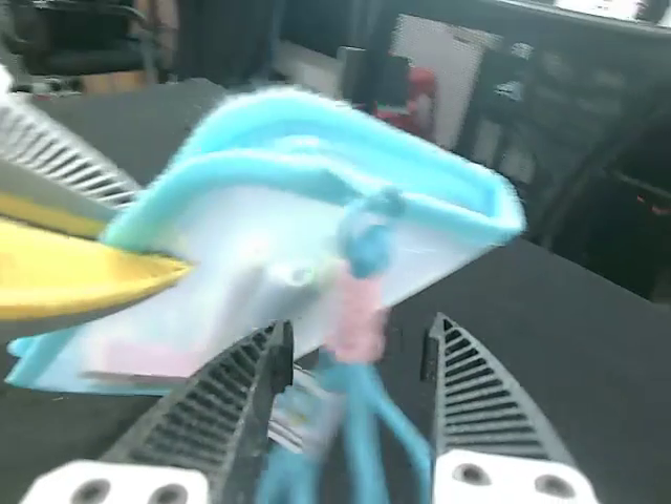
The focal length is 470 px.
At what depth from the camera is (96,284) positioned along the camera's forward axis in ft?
0.435

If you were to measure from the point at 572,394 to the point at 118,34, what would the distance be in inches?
72.23

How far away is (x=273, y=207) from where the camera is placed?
0.462ft

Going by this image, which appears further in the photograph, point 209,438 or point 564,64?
point 564,64

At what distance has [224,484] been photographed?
0.271ft

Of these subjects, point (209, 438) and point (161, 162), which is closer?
point (209, 438)

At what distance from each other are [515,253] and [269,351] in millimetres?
371

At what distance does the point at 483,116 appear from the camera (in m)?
0.613

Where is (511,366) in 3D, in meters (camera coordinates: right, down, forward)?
(0.126, 0.084, 0.331)

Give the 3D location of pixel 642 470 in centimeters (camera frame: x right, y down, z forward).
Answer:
(18.4, 13.2, 27.9)

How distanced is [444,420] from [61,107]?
621 mm

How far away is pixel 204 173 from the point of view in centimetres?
12.8

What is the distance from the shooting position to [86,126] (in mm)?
539

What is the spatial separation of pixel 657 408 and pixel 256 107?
13.19 inches

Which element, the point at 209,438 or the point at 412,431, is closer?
the point at 209,438

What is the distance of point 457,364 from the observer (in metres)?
0.104

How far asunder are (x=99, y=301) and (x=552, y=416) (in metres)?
0.282

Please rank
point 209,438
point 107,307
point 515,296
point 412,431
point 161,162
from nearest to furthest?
point 209,438, point 107,307, point 412,431, point 515,296, point 161,162

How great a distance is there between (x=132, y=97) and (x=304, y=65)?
5.751ft

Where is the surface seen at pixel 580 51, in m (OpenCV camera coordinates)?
(0.285, -0.221, 0.542)

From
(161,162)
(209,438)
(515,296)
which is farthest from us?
(161,162)

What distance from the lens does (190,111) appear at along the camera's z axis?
0.601 metres

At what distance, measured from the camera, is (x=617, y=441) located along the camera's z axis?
0.962 ft
